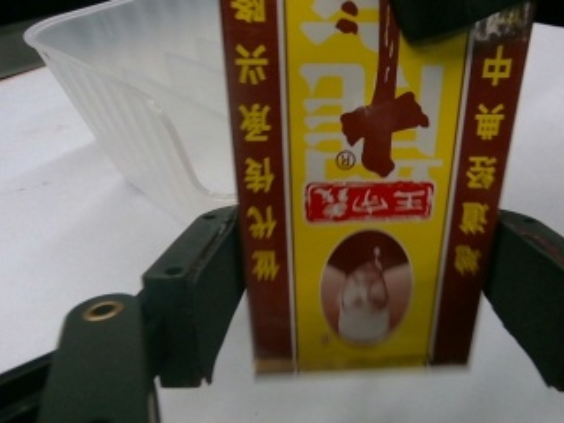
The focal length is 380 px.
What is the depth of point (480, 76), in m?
0.07
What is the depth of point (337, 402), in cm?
15.0
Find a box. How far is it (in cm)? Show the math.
Position in the image: (374, 117)
Edge pixels: (238, 186), (501, 186)
Size in pixels = 501 - 238 = 263 px
Physical size ≈ 5.3 cm
Depth = focal length · physical size / size in pixels = 380 · 5.3 / 263 = 7.7 cm
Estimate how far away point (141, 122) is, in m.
0.15
